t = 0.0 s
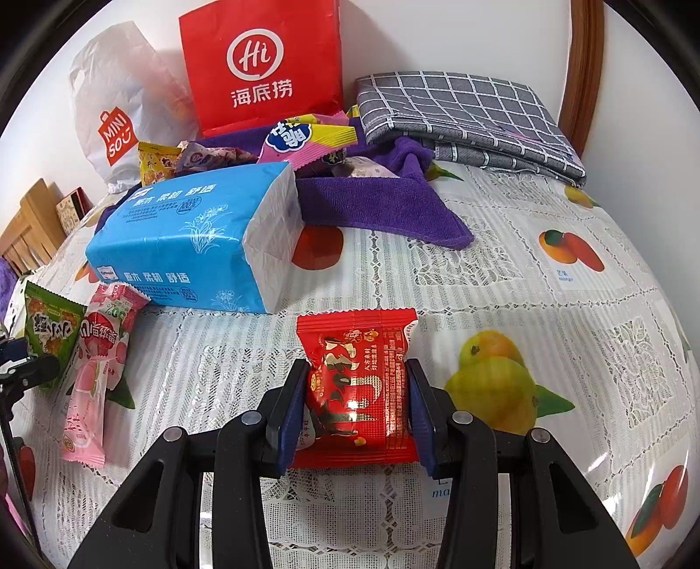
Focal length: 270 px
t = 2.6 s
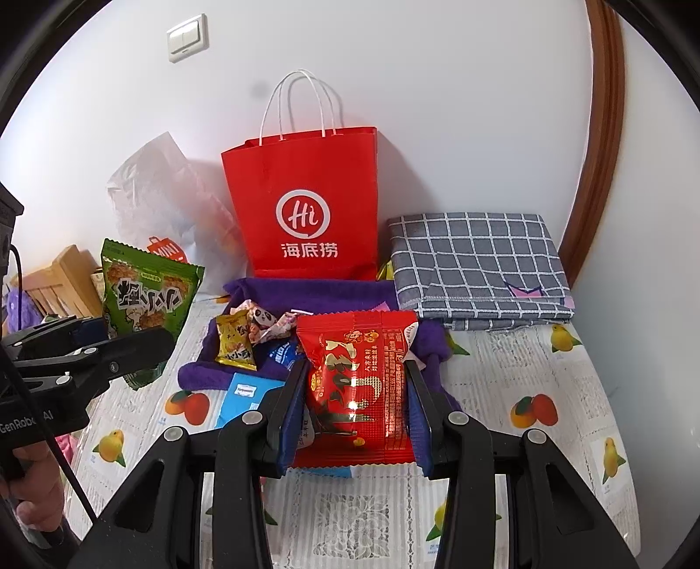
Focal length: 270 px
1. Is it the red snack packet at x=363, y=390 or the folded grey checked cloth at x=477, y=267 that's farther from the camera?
folded grey checked cloth
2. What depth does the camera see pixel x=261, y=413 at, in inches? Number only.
3
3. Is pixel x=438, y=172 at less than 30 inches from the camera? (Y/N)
Y
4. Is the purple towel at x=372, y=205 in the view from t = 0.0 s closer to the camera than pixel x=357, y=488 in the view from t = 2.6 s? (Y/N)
Y
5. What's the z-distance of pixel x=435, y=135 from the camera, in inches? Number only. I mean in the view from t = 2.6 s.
15
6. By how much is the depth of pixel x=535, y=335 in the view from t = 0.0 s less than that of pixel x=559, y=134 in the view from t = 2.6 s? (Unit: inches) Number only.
8
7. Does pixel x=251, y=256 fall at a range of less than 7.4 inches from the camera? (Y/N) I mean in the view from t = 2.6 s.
N
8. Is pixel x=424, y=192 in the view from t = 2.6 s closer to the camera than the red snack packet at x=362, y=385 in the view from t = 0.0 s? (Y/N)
N
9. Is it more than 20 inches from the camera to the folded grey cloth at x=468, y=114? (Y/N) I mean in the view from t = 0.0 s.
N
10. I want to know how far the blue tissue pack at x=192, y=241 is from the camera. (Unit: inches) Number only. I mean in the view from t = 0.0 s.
4
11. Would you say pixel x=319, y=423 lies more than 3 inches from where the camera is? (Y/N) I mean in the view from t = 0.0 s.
Y
